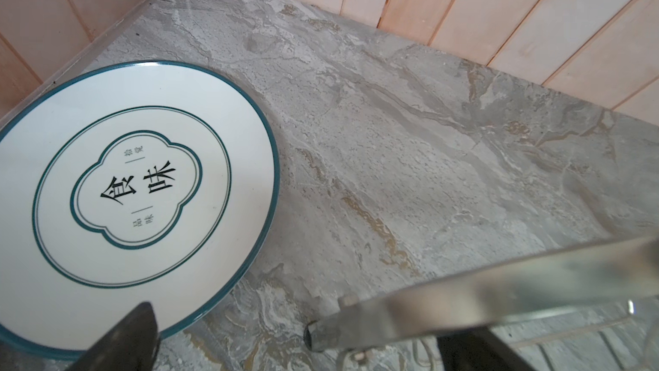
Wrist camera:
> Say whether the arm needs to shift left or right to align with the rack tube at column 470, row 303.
right
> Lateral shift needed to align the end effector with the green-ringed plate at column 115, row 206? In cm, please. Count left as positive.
12.4
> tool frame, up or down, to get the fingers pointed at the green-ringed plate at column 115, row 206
down
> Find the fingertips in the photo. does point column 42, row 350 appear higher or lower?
lower
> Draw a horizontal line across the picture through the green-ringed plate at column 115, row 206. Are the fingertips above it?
no
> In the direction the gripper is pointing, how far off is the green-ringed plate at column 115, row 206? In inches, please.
4.1
